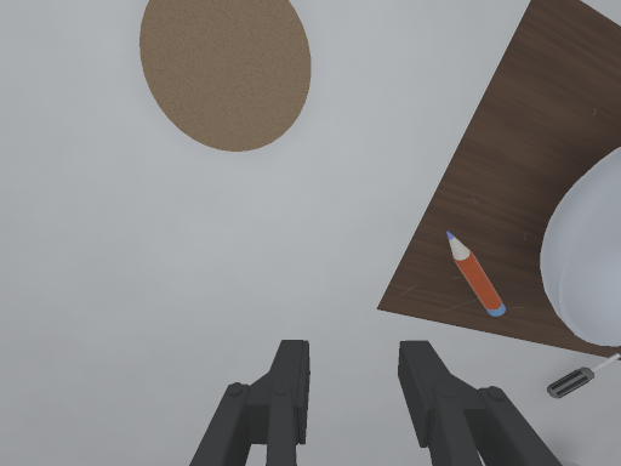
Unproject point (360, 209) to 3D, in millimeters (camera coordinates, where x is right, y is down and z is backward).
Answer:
(39, -19, -221)

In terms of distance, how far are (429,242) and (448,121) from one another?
0.314 ft

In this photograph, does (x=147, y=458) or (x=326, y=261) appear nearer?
(x=326, y=261)

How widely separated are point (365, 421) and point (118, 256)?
309mm

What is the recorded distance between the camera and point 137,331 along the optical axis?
236 mm

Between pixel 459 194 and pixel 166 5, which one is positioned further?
pixel 459 194

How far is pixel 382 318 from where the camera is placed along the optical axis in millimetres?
267

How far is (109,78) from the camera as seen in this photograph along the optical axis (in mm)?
167

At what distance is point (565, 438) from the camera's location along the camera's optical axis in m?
0.401

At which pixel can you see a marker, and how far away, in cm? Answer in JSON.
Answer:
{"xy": [476, 277], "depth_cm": 24.3}

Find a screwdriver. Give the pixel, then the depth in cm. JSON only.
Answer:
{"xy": [576, 379], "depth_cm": 33.1}

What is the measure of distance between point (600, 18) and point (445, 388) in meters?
0.268

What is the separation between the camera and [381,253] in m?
0.239

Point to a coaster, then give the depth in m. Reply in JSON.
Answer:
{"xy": [227, 68], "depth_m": 0.169}

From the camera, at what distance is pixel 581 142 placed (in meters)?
0.225

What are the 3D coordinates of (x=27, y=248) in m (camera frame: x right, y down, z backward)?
(-0.199, 0.011, -0.198)

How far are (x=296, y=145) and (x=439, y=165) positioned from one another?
11.1 cm

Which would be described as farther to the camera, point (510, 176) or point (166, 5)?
point (510, 176)

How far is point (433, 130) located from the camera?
0.672 feet

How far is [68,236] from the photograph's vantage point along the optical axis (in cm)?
19.8
